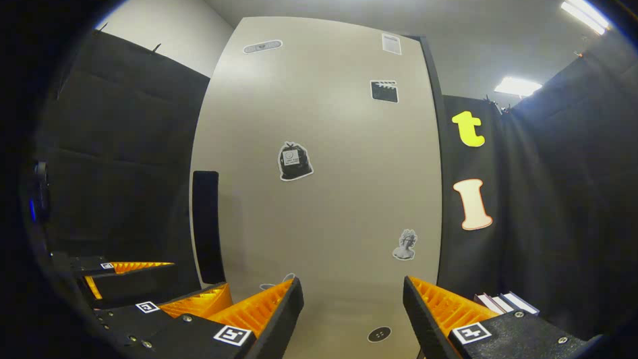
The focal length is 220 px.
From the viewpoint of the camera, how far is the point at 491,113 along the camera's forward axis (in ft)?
3.245

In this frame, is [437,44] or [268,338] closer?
[268,338]

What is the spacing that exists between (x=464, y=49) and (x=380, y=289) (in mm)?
1931

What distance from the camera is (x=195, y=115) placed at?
89.6cm

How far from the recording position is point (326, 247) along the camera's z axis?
22.2 centimetres

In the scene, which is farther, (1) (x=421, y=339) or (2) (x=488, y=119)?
(2) (x=488, y=119)

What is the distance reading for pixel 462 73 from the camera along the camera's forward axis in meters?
1.210

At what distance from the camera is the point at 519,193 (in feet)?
2.295

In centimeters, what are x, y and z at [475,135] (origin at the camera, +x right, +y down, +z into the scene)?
(86.5, -29.0, 96.3)

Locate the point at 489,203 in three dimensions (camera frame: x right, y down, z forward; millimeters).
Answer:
(816, 130, 804)

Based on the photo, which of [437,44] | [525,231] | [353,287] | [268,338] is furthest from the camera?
[437,44]

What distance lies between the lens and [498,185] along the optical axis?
2.703 ft

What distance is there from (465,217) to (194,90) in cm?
151.5

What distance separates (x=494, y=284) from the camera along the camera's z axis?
637 millimetres

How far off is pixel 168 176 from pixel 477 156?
4.827 ft

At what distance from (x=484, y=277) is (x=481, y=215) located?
34.1 centimetres

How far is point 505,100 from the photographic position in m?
0.955

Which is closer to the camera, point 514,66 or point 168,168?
point 168,168

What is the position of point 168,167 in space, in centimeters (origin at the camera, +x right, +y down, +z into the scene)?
(-62.6, -6.1, 73.5)

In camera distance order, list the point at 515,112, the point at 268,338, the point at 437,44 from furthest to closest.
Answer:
the point at 437,44, the point at 515,112, the point at 268,338

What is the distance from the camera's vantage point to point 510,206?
73.3 cm

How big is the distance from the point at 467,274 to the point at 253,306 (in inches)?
39.02

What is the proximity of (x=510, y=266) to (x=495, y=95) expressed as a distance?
1310mm
